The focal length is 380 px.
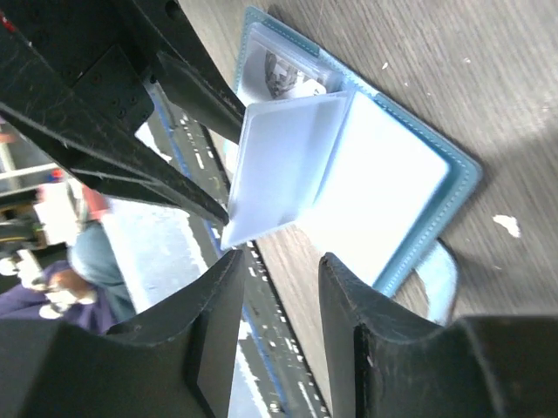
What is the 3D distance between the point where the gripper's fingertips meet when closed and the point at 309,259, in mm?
105

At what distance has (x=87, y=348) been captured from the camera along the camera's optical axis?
0.04m

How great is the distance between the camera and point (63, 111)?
0.466 feet

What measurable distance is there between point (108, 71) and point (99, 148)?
0.05m

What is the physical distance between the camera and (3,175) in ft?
11.32

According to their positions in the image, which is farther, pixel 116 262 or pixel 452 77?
pixel 116 262

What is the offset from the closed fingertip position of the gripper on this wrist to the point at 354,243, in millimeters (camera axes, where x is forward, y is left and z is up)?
(47, -39, 2)

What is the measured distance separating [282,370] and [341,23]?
0.923ft

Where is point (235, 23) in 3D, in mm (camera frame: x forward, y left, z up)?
(239, 27, 117)

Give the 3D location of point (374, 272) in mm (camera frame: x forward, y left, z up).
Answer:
(191, -49, -32)

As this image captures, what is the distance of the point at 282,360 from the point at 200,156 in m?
0.19

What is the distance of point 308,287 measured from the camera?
26.3 cm

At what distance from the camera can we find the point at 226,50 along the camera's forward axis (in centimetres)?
25.7

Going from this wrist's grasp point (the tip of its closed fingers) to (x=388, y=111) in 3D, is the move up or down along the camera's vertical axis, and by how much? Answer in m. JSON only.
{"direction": "up", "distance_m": 0.062}

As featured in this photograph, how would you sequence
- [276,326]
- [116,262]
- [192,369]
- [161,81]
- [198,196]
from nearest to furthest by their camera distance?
[192,369] → [198,196] → [161,81] → [276,326] → [116,262]

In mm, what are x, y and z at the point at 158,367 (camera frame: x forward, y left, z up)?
(50, 16, -21)

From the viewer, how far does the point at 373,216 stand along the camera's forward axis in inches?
7.08

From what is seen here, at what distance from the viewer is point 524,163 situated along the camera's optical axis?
0.13 meters

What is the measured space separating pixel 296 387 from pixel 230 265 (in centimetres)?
24.2

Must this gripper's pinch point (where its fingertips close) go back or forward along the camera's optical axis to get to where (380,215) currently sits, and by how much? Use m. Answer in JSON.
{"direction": "forward", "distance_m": 0.027}

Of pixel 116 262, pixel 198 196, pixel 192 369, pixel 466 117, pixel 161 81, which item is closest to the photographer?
pixel 192 369

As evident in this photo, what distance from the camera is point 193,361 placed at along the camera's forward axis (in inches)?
2.64

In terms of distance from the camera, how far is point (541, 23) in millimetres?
115

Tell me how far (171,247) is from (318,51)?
348 millimetres

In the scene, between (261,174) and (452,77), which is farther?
(261,174)

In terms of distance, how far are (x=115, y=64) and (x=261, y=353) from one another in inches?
10.76

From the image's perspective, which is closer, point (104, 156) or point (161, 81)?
point (104, 156)
